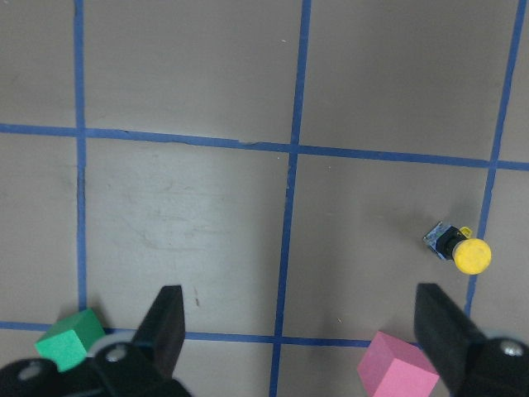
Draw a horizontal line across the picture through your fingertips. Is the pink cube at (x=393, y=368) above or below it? In the picture, the pink cube at (x=393, y=368) is below the fingertips.
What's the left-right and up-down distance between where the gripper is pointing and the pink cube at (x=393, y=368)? 4.7 inches to the right and 8.1 inches down in the gripper's frame.
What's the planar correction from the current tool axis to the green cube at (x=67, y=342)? To line the gripper up with the green cube at (x=67, y=342) in its own frame, it should move 9.3 inches to the left and 6.7 inches down.
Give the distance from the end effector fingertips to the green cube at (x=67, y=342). It measures 14.4 inches.
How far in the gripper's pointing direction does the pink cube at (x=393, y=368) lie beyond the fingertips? 9.3 inches forward.
